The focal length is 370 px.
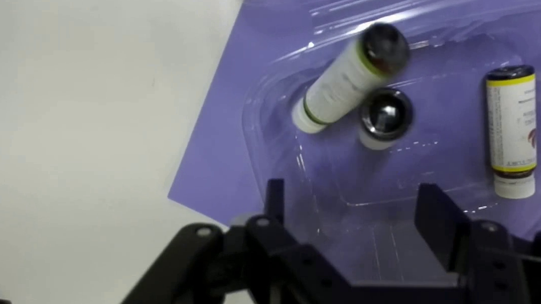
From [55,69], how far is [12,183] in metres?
0.119

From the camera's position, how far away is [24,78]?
0.294 meters

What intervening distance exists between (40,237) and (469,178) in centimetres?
36.6

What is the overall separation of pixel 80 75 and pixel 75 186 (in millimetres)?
97

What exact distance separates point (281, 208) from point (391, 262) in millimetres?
177

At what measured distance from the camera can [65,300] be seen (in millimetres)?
367

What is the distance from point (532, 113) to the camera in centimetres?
20.6

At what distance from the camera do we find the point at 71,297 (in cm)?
36.4

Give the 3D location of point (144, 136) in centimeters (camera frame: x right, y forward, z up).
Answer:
(-9.7, 28.9, 1.2)

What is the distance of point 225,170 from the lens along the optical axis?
282mm

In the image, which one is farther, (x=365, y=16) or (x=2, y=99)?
(x=2, y=99)

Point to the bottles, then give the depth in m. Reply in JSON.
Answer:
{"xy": [513, 124], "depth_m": 0.207}

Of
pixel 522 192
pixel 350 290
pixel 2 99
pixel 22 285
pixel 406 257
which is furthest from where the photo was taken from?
pixel 22 285

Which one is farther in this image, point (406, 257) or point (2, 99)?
point (2, 99)

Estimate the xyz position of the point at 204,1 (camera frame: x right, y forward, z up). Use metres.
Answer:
(-0.043, 0.247, 0.099)

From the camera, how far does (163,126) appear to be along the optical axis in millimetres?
283

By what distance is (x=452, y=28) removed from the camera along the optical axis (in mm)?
218

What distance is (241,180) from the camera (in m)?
0.282
